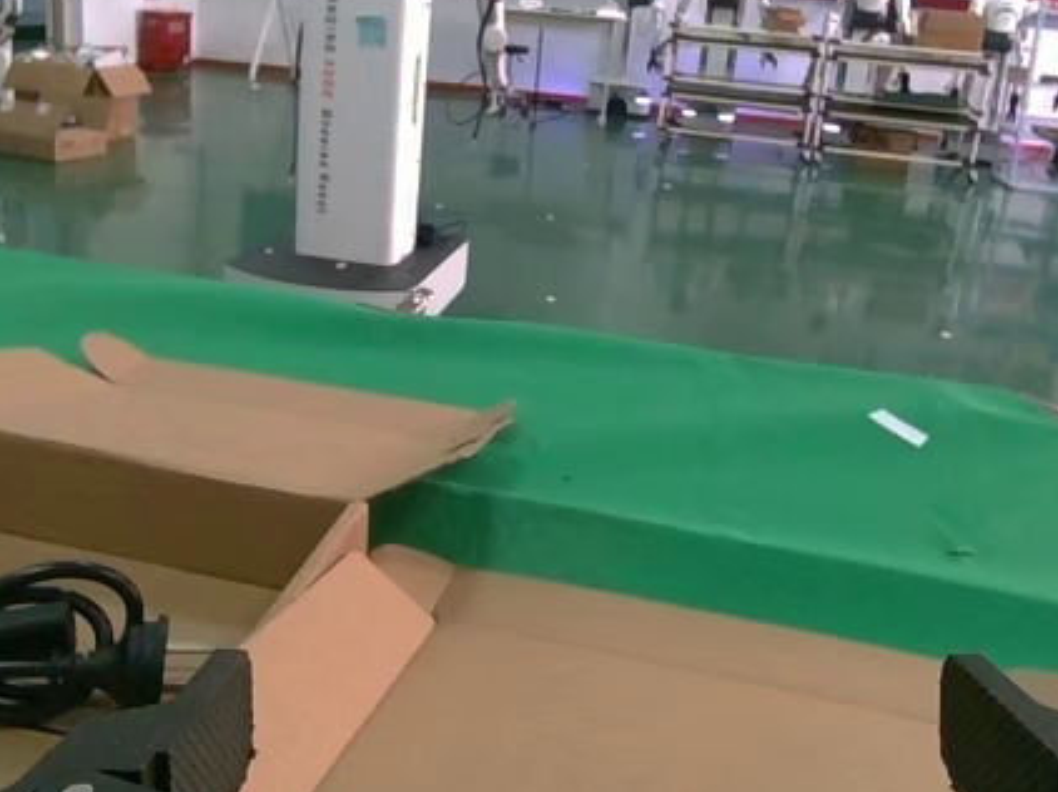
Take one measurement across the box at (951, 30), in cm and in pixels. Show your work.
Physical span ≈ 36.4 cm
Edge pixels: (920, 27), (984, 34)
Apparent span = √((984 - 920)² + (34 - 27)²) = 64 px
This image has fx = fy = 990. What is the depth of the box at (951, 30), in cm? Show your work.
Distance from the camera = focal length × physical span / apparent span = 990 × 36.4 / 64 = 563.1 cm
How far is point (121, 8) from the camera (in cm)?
652.9
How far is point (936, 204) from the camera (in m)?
5.03
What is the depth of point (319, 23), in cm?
252.7
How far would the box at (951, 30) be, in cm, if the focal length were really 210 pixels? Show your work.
Distance from the camera = focal length × physical span / apparent span = 210 × 36.4 / 64 = 119.4 cm
